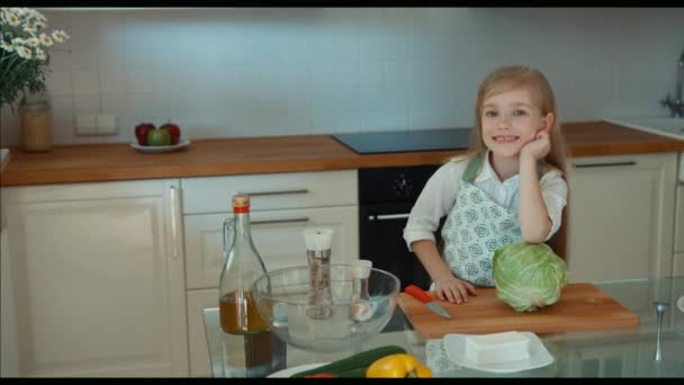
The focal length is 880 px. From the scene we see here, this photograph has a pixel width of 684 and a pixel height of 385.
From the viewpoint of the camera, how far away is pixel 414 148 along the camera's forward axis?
2975 millimetres

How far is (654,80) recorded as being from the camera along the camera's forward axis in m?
3.70

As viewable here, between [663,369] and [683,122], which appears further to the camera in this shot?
[683,122]

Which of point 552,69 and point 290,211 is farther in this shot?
point 552,69

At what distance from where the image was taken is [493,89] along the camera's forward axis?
1851mm

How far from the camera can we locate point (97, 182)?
2752 millimetres

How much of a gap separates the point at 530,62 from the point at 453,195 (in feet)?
5.49

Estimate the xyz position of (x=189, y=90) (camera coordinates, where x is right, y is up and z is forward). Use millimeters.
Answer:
(-572, 382, 3295)

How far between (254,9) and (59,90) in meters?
0.77

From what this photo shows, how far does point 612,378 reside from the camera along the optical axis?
46.7 inches

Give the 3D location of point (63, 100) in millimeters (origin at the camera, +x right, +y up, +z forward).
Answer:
(-1016, 335, 3207)

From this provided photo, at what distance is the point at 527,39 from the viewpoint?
3.55 metres

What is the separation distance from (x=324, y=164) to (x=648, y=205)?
47.4 inches

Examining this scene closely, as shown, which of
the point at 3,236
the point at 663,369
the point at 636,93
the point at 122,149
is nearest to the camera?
the point at 663,369

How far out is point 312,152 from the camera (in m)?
2.99

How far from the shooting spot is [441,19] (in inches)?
136

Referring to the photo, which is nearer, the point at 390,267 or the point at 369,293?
the point at 369,293

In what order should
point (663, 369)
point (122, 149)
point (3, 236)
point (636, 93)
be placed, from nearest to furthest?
1. point (663, 369)
2. point (3, 236)
3. point (122, 149)
4. point (636, 93)

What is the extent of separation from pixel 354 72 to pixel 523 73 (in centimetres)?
160

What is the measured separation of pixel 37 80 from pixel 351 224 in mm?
1175

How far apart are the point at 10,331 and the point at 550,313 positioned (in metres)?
1.83

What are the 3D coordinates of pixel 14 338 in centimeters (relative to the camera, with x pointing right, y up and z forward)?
(-102, -45, 273)

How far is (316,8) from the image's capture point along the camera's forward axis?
3.35 metres
